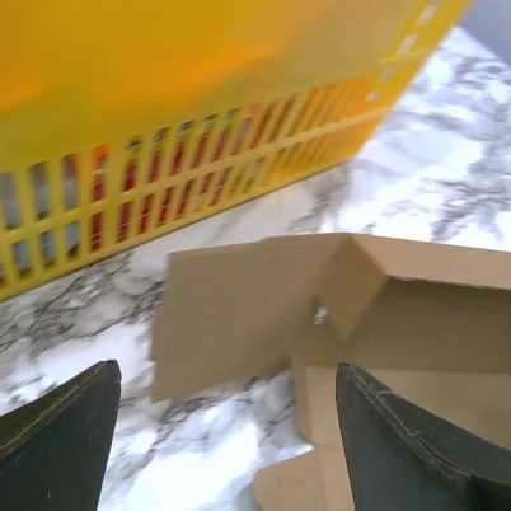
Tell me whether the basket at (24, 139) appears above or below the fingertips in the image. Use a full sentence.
The basket at (24, 139) appears above the fingertips in the image.
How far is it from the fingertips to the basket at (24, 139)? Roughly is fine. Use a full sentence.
The Euclidean distance from the gripper fingertips to the basket at (24, 139) is 12 centimetres.
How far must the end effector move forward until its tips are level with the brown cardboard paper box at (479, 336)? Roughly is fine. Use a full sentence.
Along the tool axis, the brown cardboard paper box at (479, 336) sits beyond the tool tip by 11 centimetres.
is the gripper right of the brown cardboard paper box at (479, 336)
No.
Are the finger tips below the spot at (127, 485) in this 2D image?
No.
